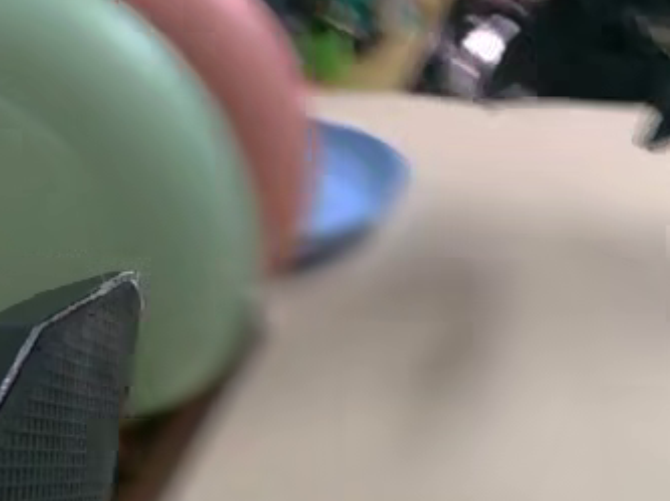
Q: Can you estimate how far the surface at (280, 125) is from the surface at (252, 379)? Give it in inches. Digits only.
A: 4.5
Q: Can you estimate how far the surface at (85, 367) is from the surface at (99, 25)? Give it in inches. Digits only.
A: 6.8
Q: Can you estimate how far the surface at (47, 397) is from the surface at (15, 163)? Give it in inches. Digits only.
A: 7.5
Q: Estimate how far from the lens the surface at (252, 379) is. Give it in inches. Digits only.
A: 14.1
